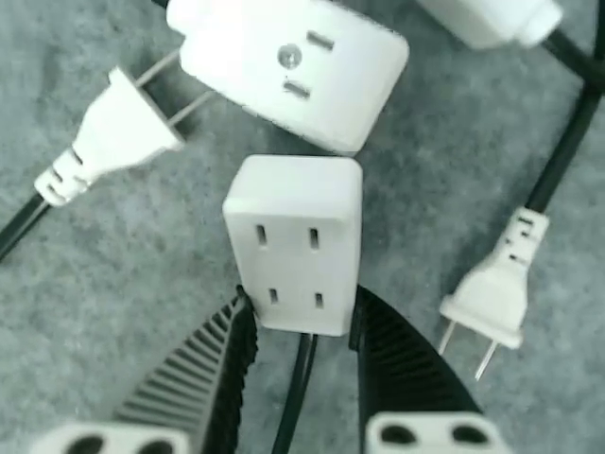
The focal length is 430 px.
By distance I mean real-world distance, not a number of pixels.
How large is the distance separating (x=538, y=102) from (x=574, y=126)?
0.041ft

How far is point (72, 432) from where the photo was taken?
0.234 ft

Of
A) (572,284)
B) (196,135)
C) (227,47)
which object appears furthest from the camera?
(572,284)

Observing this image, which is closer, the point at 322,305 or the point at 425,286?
the point at 322,305

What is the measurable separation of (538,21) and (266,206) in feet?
0.276

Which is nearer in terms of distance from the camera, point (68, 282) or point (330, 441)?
point (68, 282)

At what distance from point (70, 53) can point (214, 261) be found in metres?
0.068

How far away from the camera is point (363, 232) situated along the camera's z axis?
132 millimetres

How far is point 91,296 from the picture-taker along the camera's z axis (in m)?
0.128

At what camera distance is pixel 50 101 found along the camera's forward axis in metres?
0.114

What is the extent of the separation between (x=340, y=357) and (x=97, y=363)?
0.252 ft

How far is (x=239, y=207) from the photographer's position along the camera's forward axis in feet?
0.313

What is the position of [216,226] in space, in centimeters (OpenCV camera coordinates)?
(-2.5, 0.0, 12.7)

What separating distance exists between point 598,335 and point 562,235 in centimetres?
4.2

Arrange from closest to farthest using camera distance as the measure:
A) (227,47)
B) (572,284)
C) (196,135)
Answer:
(227,47) → (196,135) → (572,284)

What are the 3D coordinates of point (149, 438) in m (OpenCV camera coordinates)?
(-0.025, 0.035, 0.072)

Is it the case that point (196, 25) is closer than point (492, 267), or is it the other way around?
point (196, 25)

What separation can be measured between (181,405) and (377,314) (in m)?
0.051

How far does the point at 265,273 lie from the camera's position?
0.107m

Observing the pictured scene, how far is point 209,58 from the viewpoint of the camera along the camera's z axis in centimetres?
10.0

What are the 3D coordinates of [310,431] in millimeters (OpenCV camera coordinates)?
(3, 70, 148)

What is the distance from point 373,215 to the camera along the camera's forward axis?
13.1 cm

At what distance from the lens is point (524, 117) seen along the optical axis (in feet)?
0.422
